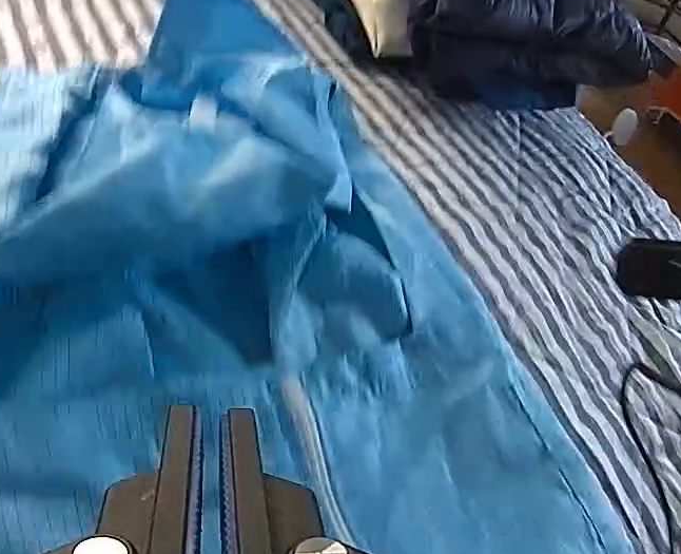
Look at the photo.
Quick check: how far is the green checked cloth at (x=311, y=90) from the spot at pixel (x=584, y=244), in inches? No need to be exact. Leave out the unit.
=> Green checked cloth not visible.
